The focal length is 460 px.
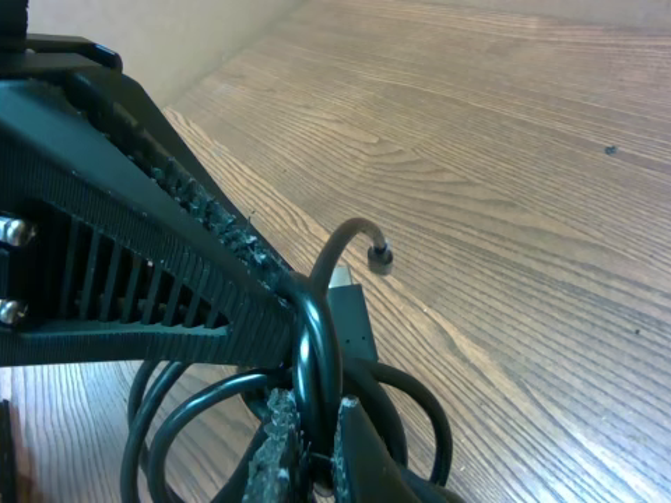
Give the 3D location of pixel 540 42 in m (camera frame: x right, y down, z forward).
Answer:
(0.233, -0.239, 0.515)

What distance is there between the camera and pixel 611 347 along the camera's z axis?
28.9 centimetres

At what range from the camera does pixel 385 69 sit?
60.8 centimetres

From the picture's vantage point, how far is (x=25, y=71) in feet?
0.311

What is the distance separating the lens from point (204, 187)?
109 millimetres

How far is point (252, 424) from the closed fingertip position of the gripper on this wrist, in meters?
0.283

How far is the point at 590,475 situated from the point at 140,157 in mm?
280

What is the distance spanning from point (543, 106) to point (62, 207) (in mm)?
465

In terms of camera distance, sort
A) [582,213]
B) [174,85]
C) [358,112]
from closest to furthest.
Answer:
[582,213], [358,112], [174,85]

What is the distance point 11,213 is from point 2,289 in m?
0.019

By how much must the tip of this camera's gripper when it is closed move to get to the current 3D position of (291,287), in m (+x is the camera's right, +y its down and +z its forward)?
(-0.009, -0.026, 0.011)

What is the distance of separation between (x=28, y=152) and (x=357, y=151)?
453mm

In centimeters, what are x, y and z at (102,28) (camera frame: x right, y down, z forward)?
(-37.6, -36.1, 72.1)

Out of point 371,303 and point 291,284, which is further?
point 371,303

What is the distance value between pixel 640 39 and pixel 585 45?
0.164 ft

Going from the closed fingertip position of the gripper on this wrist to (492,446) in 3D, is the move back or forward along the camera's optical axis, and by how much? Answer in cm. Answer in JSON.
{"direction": "forward", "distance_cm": 18.5}

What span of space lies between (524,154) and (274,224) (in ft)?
0.849

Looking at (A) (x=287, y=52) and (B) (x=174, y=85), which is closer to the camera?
(A) (x=287, y=52)

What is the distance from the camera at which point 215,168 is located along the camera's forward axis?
2.010ft

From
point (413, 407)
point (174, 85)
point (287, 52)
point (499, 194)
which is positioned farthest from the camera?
point (174, 85)

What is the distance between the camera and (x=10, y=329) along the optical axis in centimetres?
9.9

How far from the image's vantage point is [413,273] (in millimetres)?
384

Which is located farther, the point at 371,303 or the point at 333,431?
the point at 371,303

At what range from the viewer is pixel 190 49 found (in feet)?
2.656

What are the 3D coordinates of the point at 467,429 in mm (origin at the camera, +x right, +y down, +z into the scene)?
(85, 114, 292)

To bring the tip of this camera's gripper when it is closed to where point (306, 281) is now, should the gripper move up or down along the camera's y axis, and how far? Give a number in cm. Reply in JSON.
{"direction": "up", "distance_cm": 2.7}

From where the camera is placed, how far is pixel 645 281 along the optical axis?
0.307 meters
